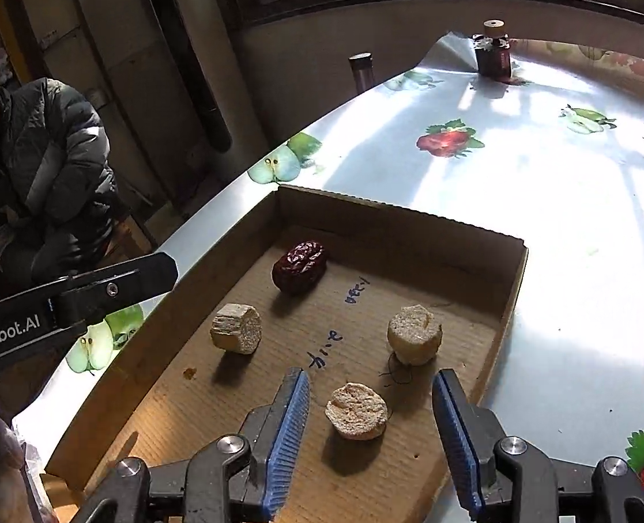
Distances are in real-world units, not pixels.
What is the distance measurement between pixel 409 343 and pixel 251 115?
75.61 inches

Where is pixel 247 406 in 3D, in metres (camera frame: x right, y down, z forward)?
(-0.046, 0.084, 0.193)

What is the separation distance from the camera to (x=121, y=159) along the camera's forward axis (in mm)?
1592

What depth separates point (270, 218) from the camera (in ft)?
0.947

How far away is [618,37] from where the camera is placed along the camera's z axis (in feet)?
1.992

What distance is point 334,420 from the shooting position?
0.154 m

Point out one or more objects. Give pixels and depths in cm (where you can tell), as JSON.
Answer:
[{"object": "squarish chunk", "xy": [237, 328], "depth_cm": 20.2}, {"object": "round chunk", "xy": [357, 410], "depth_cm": 15.5}, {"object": "seated person", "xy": [34, 164]}, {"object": "red date", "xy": [300, 266], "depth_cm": 23.3}, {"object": "shallow cardboard tray", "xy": [509, 285]}, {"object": "dark jar", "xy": [495, 52], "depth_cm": 42.0}]

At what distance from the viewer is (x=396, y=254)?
24.0 cm

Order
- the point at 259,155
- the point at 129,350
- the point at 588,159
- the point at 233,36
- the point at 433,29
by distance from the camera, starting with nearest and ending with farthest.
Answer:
1. the point at 129,350
2. the point at 588,159
3. the point at 433,29
4. the point at 233,36
5. the point at 259,155

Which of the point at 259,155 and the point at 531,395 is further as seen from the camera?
the point at 259,155

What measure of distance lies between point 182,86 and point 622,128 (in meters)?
1.884

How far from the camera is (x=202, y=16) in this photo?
4.495ft

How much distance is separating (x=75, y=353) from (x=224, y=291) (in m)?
0.158

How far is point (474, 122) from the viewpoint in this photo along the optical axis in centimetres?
36.0

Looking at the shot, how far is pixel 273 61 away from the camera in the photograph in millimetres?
1618

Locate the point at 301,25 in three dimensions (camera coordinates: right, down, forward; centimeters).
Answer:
(-12.8, -108.7, 137.1)

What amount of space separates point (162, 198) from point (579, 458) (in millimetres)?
2071

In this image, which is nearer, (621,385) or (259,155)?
(621,385)
